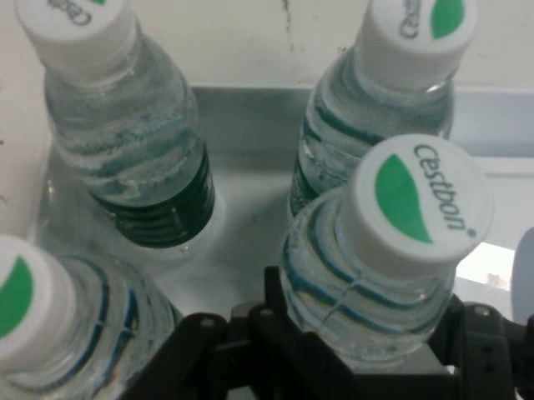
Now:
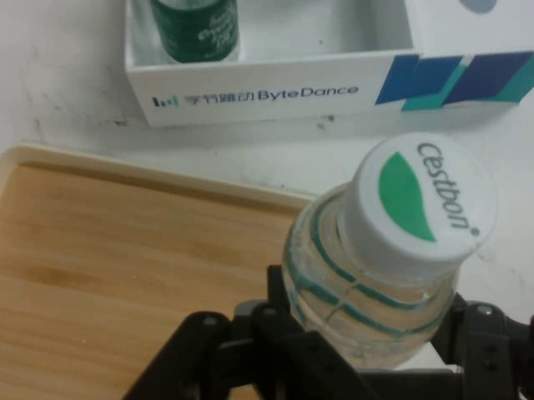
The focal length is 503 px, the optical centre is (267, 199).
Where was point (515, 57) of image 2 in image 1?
out of view
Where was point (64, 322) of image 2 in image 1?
out of view
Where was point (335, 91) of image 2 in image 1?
out of view
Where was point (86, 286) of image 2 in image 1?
out of view
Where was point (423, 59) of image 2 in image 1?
out of view
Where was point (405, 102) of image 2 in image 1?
out of view
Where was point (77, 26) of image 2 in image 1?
out of view
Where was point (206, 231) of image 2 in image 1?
out of view
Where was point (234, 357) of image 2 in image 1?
moved
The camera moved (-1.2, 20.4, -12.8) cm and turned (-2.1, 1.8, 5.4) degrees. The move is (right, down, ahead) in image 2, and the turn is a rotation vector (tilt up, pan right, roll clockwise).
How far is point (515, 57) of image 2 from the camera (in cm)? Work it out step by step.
Match in image 1: out of view, so can't triangulate
Depth ≈ 34.0 cm
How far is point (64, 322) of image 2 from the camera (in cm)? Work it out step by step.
Match in image 1: out of view, so can't triangulate
Depth ≈ 33.9 cm
